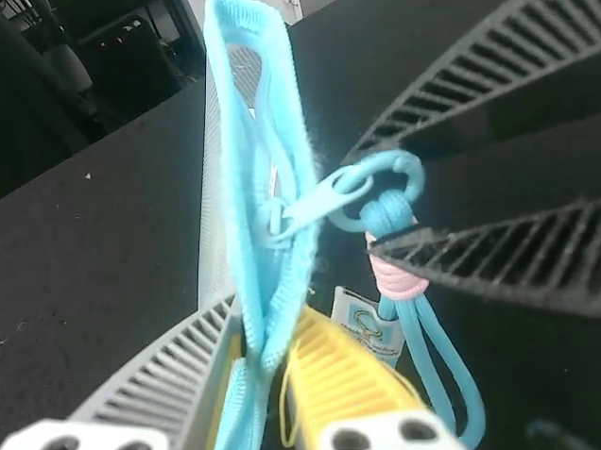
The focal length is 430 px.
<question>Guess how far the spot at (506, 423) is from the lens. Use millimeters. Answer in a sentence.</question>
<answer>The distance from the camera to the spot at (506, 423) is 229 mm.</answer>
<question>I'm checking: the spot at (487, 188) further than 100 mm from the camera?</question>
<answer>Yes</answer>
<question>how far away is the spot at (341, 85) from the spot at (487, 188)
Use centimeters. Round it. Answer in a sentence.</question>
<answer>The spot at (341, 85) lies at a distance from the spot at (487, 188) of about 18 cm.</answer>
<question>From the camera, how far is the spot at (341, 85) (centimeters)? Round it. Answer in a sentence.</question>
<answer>Measured from the camera, the spot at (341, 85) is 42 cm away.</answer>
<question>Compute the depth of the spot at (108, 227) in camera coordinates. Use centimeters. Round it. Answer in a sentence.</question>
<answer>From the lens, the spot at (108, 227) is about 40 cm away.</answer>
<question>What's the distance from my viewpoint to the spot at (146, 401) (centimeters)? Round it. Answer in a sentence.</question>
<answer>From where the picture was taken, the spot at (146, 401) is about 9 cm away.</answer>
